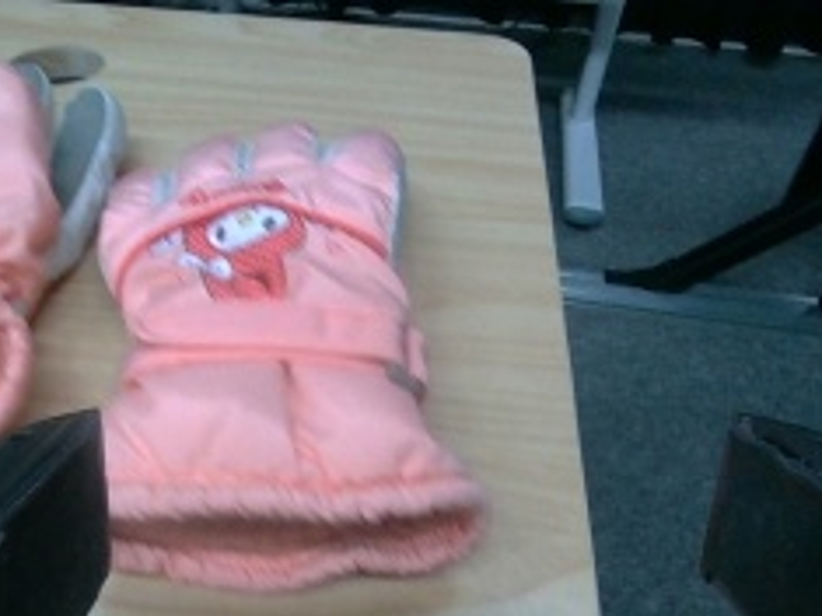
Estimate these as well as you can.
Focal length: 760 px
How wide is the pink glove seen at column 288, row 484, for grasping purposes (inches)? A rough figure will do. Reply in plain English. The real-world width of the pink glove seen at column 288, row 484 is close to 3 inches.
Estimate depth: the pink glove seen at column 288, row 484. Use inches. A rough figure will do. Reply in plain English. The distance from the camera to the pink glove seen at column 288, row 484 is 6 inches.
